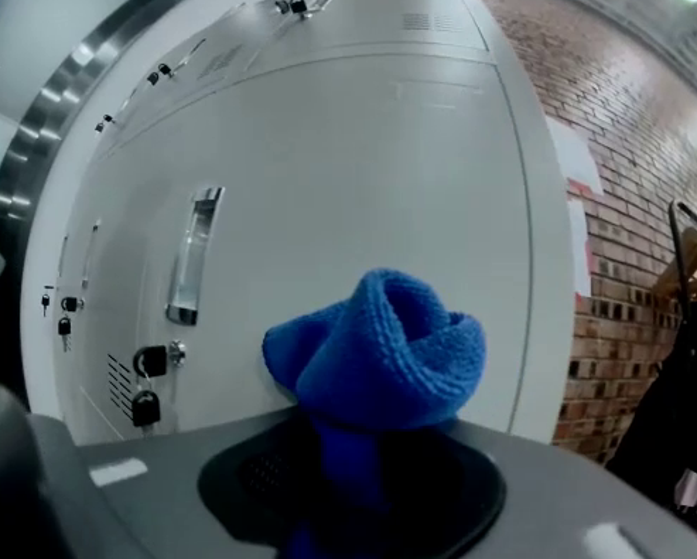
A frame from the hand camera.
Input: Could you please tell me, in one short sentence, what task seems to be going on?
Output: A gripper seems to be handling a soft item in front of some lockers.
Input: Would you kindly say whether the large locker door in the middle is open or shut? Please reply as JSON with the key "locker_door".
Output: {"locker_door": "shut"}
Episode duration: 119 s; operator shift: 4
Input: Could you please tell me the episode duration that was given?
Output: The episode duration given was 119 s.
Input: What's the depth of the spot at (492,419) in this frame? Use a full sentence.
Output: In this image, the depth of the spot at (492,419) is roughly 8.2 cm.
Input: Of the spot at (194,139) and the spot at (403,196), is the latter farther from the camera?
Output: no
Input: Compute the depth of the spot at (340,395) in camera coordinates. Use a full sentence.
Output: The estimated depth of the spot at (340,395) from the camera is 6.5 cm.
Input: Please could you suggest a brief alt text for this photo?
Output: Blue cloth in front of pale lockers
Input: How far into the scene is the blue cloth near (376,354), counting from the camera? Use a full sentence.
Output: The distance from the camera to the blue cloth near (376,354) comes out to 5.5 cm.
